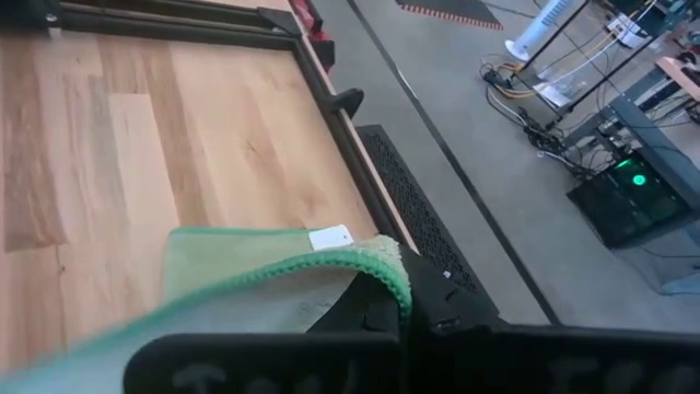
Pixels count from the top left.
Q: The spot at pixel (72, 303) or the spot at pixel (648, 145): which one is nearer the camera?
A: The spot at pixel (72, 303).
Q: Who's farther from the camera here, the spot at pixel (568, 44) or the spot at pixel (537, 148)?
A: The spot at pixel (568, 44).
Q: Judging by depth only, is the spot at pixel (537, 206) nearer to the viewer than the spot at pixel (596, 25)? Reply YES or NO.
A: YES.
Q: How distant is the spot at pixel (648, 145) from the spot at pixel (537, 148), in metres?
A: 0.65 meters.
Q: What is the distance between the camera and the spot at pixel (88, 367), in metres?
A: 0.26 meters.
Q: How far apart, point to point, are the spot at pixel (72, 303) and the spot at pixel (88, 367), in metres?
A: 0.06 meters.
